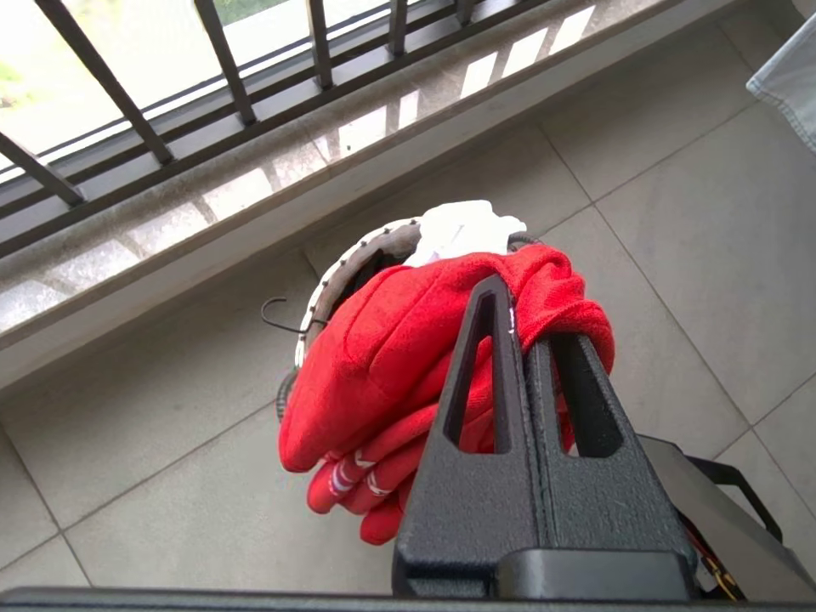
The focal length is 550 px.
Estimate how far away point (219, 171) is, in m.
0.860
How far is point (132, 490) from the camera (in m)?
1.006
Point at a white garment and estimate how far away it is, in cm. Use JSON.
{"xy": [463, 230], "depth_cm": 81.6}
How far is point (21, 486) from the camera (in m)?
0.983
